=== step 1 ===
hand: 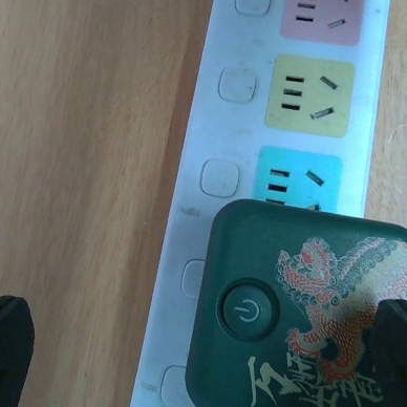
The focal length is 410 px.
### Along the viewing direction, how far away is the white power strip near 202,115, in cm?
17.7 centimeters

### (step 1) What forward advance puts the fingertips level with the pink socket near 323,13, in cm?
12.3 centimeters

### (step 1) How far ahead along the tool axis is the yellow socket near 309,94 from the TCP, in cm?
10.1 centimeters

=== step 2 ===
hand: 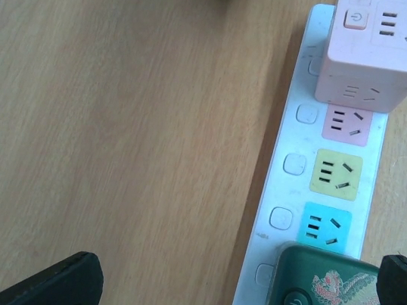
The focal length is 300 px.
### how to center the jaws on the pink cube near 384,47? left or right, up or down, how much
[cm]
right by 8.4 centimeters, up by 5.9 centimeters

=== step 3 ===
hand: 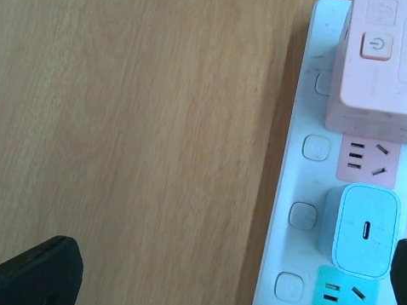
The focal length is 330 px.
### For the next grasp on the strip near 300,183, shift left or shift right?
right

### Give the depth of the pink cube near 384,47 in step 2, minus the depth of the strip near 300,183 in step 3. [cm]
-2.9 centimeters

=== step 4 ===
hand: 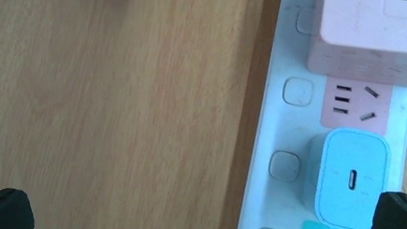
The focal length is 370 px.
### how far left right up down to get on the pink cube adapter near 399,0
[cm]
right by 7.8 centimeters, up by 3.8 centimeters

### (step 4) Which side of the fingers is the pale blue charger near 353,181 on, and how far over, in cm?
right by 6.3 centimeters

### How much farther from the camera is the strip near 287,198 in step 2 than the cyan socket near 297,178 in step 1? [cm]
5.2 centimeters

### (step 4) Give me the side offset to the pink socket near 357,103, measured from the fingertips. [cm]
right by 8.3 centimeters

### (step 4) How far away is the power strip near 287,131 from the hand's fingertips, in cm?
11.7 centimeters

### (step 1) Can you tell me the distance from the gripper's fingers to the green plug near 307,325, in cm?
2.8 centimeters

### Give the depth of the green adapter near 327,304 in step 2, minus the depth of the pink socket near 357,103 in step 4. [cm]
-5.0 centimeters

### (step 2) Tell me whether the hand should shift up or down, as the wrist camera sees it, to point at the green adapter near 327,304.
down

